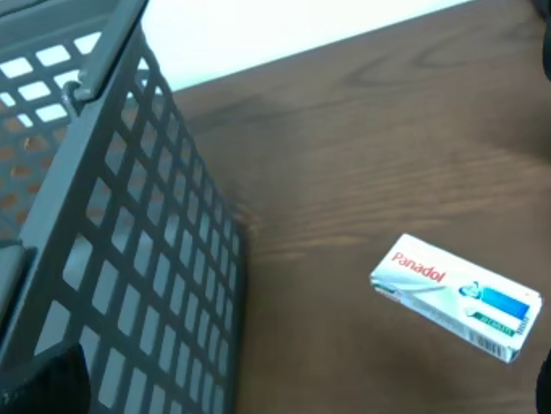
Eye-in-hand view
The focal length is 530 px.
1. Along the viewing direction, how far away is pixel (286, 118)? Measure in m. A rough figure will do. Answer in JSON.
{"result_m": 0.64}
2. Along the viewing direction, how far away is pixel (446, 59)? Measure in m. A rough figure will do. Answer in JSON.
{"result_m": 0.60}
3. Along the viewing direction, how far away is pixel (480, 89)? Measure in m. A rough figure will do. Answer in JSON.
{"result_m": 0.55}
